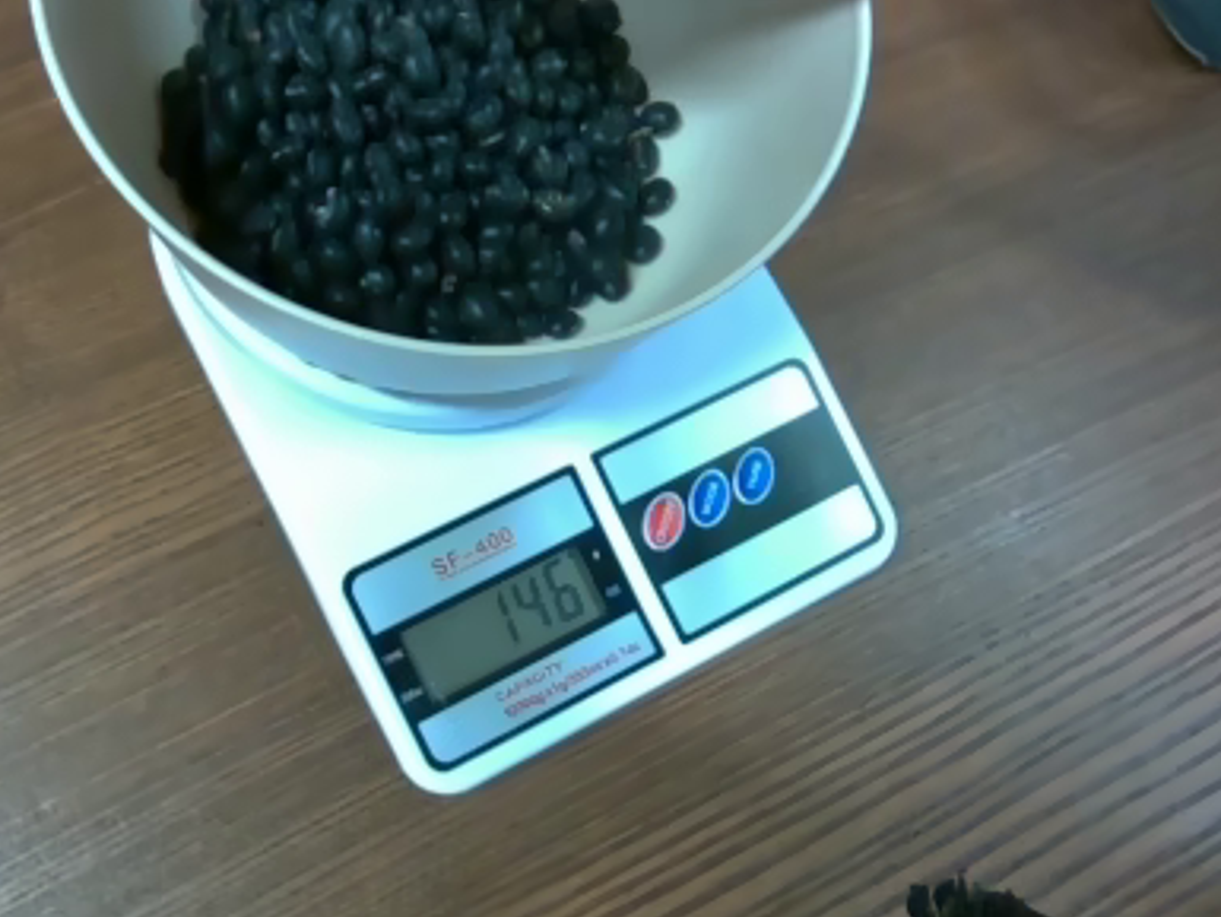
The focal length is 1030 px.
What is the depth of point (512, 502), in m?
0.267
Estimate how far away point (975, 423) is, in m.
0.313
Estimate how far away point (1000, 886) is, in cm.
28.5
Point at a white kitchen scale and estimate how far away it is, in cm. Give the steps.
Location: (553, 547)
Endpoints: (287, 528), (772, 285)
Apparent span = √((772 - 287)² + (528 - 285)²) = 542 px
Actual span ≈ 15.0 cm
Depth = focal length · actual span / apparent span = 1030 · 15.0 / 542 = 28.5 cm
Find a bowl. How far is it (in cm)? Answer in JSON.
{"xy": [753, 58], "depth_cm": 24.6}
